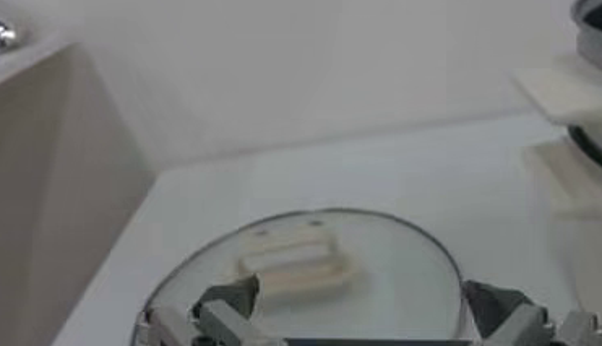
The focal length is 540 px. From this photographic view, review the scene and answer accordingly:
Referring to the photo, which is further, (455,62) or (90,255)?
(90,255)

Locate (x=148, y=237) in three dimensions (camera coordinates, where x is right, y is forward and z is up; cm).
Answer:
(-16.6, 60.4, -7.1)

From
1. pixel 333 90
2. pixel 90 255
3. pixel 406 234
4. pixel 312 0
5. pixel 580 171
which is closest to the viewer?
pixel 580 171

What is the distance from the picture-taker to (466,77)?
0.687 meters

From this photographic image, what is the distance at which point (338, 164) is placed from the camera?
26.29 inches

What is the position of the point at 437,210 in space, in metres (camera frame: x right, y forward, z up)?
(0.141, 0.542, -0.038)

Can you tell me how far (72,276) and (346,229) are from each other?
538mm

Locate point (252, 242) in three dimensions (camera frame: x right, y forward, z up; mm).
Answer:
(-38, 441, -56)

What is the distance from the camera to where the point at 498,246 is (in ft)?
1.553

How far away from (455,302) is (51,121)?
595 millimetres

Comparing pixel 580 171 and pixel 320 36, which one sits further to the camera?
pixel 320 36

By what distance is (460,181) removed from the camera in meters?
0.579

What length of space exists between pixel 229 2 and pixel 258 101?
0.133 m

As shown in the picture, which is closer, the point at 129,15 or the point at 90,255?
the point at 129,15

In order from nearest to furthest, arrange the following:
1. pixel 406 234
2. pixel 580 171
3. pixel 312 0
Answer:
pixel 580 171 → pixel 406 234 → pixel 312 0

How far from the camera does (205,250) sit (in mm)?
554

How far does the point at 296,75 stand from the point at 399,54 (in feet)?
0.453

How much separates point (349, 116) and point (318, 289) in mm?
313

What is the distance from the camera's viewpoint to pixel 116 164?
30.71 inches

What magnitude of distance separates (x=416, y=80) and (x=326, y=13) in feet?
0.478

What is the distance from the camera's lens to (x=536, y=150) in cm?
34.8

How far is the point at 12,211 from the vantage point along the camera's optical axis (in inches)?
32.40

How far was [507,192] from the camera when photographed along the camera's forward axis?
542 millimetres
